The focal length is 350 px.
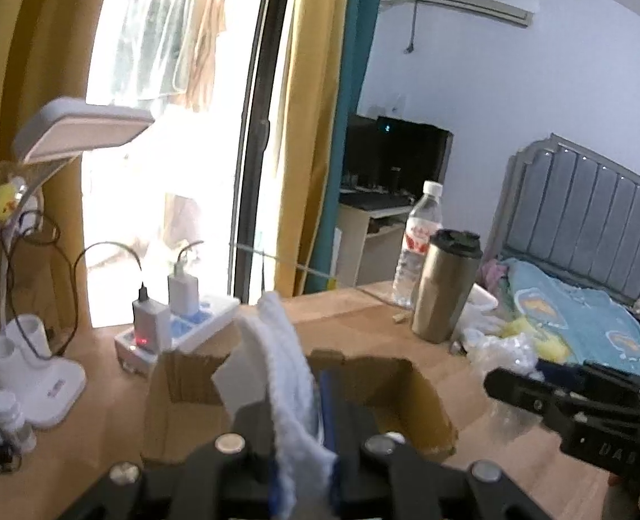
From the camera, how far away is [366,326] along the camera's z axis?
539mm

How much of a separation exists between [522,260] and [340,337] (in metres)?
1.964

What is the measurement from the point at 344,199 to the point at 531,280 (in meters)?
1.061

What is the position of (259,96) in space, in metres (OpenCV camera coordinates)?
(-0.214, -0.607, 1.159)

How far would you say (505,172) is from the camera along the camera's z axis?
76.51 inches

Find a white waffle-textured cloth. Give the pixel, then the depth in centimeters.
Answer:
[287, 379], 10.1 centimeters

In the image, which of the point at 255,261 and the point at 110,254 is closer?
the point at 255,261

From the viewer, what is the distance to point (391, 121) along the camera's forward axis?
189.4 cm

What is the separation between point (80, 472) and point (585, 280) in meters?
2.601

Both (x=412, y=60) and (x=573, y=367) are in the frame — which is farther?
(x=412, y=60)

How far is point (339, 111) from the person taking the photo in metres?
1.129

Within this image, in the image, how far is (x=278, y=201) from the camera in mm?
1075

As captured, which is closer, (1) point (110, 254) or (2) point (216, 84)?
(2) point (216, 84)

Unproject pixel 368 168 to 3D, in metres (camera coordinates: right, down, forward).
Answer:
(0.278, -0.521, 1.900)

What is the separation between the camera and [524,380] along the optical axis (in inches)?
6.40

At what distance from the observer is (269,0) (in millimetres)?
1002

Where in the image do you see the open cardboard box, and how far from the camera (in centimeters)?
(186, 396), 31.6 centimeters

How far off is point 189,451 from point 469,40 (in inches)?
97.93

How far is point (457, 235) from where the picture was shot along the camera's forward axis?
0.489 m
